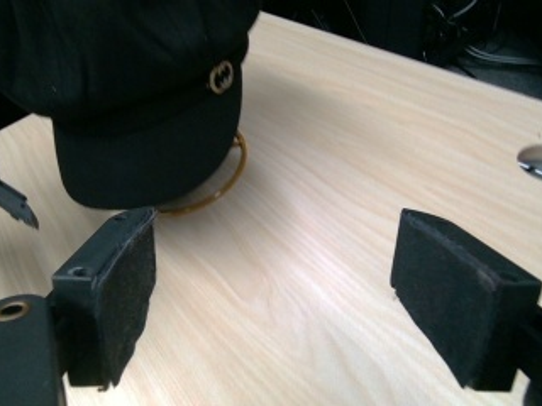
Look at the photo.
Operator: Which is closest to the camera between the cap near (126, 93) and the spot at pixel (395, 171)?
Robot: the cap near (126, 93)
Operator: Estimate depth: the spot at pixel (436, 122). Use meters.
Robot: 0.407 m
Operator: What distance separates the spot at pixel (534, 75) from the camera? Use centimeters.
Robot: 155.2 cm
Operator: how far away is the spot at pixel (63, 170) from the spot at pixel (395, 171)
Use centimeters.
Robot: 29.8 cm
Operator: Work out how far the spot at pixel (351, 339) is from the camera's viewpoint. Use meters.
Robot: 0.269 m
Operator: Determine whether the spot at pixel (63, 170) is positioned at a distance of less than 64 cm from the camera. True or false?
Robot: true
